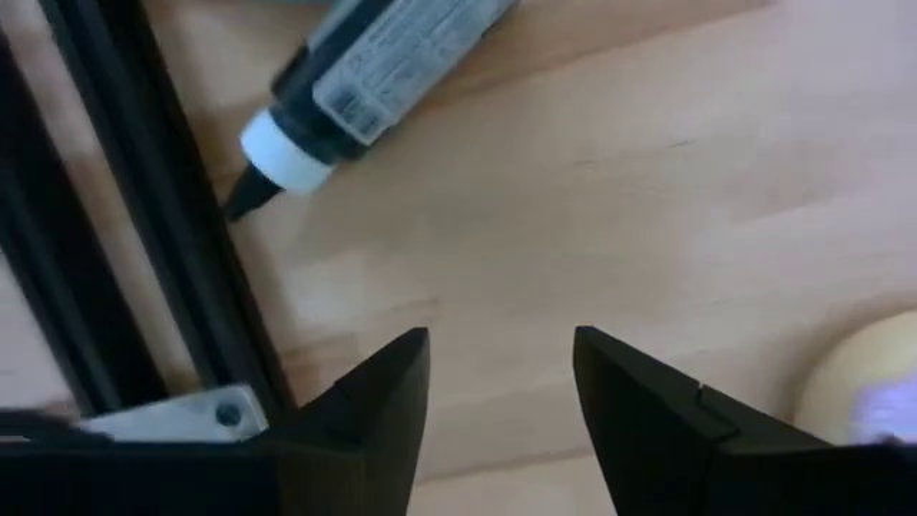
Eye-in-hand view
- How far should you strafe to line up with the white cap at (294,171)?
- Left: 6 centimeters.
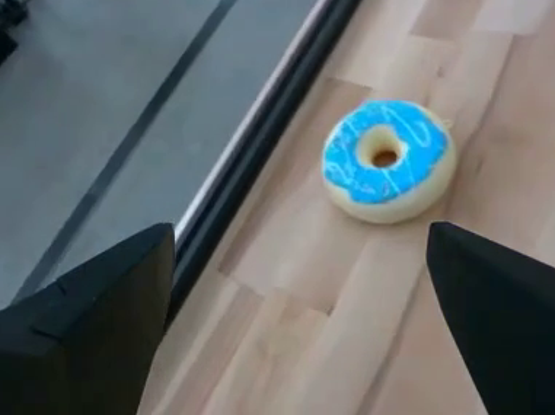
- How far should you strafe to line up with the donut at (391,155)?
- Right: 7 centimeters.
